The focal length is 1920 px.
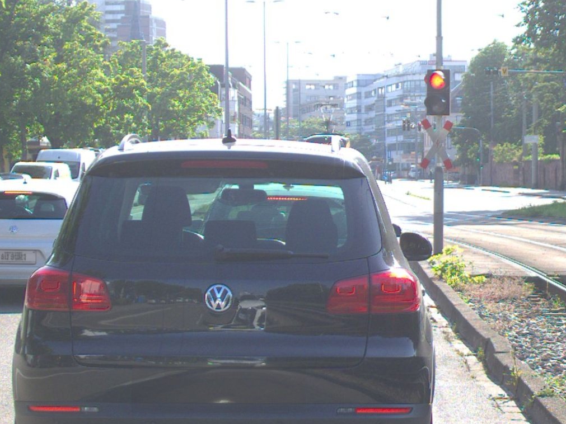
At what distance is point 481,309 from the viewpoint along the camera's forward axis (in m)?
19.7

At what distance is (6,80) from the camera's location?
7129 cm

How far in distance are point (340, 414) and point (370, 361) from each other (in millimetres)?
258

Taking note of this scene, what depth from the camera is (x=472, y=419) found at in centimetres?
1217

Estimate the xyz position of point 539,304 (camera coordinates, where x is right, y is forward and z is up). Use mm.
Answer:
(3007, 22381, -1075)

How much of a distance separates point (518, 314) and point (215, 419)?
12.9 meters

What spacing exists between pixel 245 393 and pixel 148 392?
1.30ft

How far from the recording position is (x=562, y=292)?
2444cm

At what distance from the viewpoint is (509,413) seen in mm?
12497

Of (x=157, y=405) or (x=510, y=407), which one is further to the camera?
(x=510, y=407)

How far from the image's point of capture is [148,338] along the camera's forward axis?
7.61m

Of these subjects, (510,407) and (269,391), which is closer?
(269,391)

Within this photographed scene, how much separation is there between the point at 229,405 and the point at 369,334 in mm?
627

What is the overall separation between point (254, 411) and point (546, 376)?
6106 millimetres

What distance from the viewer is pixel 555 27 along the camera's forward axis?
7795 centimetres

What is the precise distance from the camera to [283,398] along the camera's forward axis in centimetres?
763

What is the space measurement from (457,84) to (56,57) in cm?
4543

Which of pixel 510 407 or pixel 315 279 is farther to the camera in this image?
pixel 510 407

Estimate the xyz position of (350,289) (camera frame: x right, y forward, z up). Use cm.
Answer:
(27, 766, -31)

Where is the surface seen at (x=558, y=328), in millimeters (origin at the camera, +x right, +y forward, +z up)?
(2700, 18718, -1135)

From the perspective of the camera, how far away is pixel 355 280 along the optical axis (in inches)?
301
